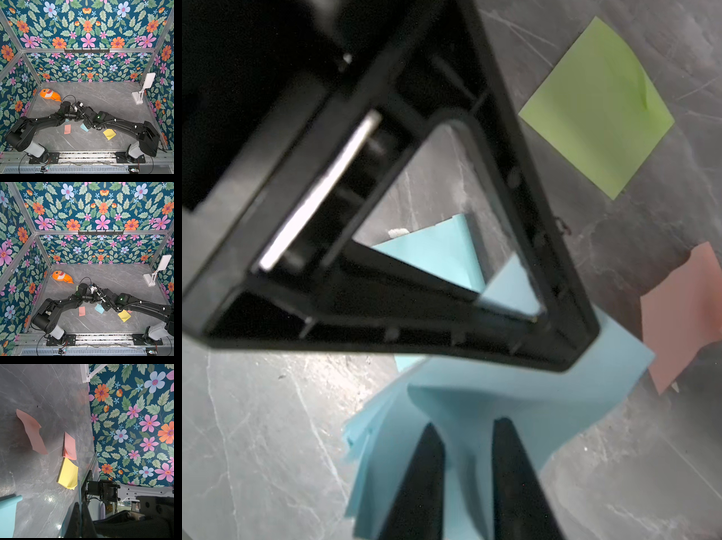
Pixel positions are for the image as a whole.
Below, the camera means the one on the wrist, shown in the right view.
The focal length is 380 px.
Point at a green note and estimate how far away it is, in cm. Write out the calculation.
Pixel: (598, 109)
Edges: (555, 66), (653, 151)
Size in the image = √((653 - 555)² + (151 - 66)²) = 130 px
Actual size ≈ 7.5 cm
Depth = focal length · actual size / size in the image = 380 · 7.5 / 130 = 21.9 cm
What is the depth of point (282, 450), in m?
0.211
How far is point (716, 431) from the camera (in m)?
0.215
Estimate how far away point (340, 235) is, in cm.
6.3
